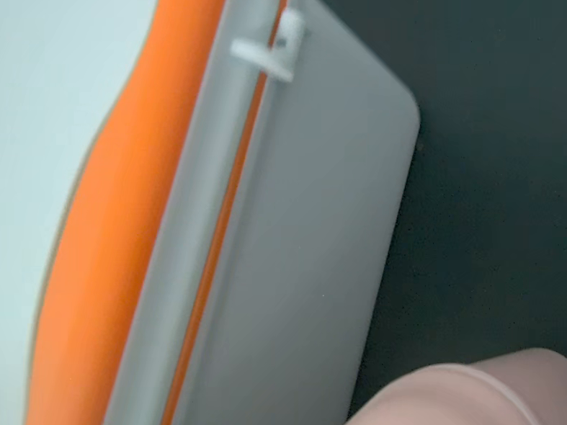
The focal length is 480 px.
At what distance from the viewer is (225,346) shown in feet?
0.583

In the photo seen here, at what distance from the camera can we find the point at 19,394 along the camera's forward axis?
163 millimetres

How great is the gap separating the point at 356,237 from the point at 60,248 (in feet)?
0.412

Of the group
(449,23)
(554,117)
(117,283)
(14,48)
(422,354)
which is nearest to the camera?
(117,283)

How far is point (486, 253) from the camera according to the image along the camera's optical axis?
23.4cm

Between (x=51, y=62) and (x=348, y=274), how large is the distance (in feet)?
0.456

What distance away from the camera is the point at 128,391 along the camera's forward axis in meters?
0.155

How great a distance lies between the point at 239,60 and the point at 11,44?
0.287 feet

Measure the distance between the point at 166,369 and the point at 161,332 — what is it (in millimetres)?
11

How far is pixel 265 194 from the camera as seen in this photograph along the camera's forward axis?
17.7cm

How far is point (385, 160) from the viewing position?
0.819 ft

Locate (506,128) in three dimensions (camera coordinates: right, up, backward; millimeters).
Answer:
(118, 42, -238)

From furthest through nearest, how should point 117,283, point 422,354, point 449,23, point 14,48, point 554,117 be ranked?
point 449,23 → point 422,354 → point 554,117 → point 14,48 → point 117,283

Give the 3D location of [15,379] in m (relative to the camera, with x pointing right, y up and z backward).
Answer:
(-0.072, -0.044, -0.165)

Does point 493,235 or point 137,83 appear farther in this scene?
point 493,235

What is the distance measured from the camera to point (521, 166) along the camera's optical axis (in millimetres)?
229

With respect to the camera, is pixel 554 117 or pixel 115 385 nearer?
pixel 115 385

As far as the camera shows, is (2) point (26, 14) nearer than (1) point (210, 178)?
No

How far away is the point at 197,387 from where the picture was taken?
170 mm

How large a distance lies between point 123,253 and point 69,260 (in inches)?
0.65

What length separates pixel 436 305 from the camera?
24.7cm

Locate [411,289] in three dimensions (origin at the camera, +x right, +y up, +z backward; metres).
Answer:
(0.071, -0.039, -0.257)

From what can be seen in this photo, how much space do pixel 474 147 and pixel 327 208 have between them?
0.095 m
